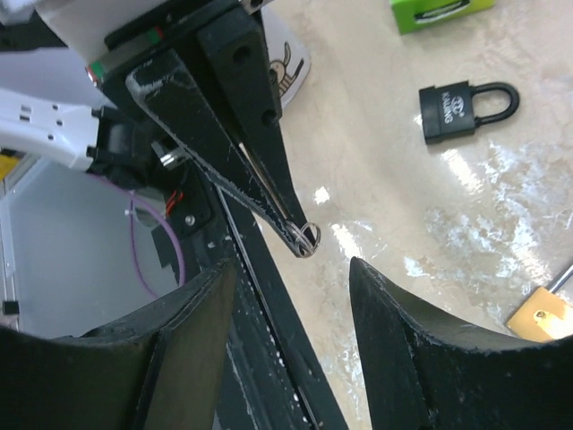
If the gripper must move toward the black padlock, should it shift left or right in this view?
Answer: right
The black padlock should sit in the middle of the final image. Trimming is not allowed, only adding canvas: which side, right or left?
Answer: right
